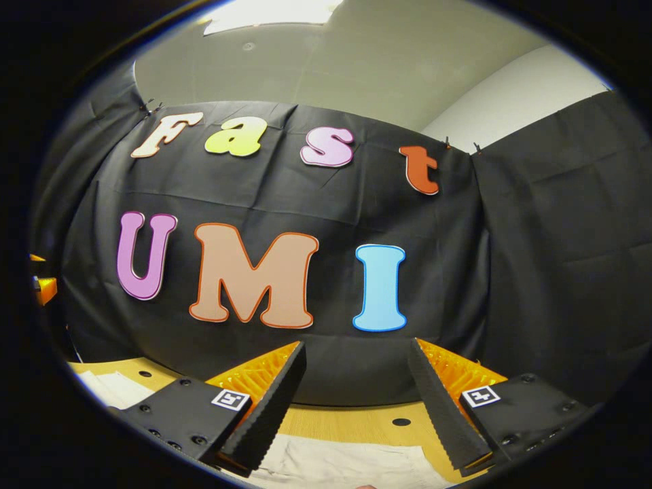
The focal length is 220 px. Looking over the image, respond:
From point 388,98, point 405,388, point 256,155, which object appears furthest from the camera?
point 388,98

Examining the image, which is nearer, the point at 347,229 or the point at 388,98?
the point at 347,229

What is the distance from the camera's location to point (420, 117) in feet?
6.63

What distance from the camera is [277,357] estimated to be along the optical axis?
125 millimetres

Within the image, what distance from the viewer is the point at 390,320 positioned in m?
0.59

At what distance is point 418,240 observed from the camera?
0.69m

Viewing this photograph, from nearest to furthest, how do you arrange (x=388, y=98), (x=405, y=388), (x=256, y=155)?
1. (x=405, y=388)
2. (x=256, y=155)
3. (x=388, y=98)

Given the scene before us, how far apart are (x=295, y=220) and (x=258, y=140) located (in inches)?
16.72

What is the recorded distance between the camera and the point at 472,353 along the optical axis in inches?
23.20

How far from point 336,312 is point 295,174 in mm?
513

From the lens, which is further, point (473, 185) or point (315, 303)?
point (473, 185)

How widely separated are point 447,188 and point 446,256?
14.07 inches

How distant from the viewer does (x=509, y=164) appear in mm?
657

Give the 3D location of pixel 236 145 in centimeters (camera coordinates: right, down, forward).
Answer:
(-35.9, -42.5, 70.9)

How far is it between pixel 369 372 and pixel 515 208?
2.934 ft

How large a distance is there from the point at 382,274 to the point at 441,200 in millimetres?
449

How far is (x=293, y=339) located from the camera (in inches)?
21.95

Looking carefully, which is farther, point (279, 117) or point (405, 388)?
point (279, 117)

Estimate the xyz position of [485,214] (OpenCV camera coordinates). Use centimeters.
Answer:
(71.5, -16.0, 78.4)

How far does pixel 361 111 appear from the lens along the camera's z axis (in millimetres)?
2035

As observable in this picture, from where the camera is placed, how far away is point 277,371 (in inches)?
4.19

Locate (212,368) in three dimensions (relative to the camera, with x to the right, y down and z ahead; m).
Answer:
(-0.374, 0.428, 0.511)

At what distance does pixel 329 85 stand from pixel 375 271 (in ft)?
7.23
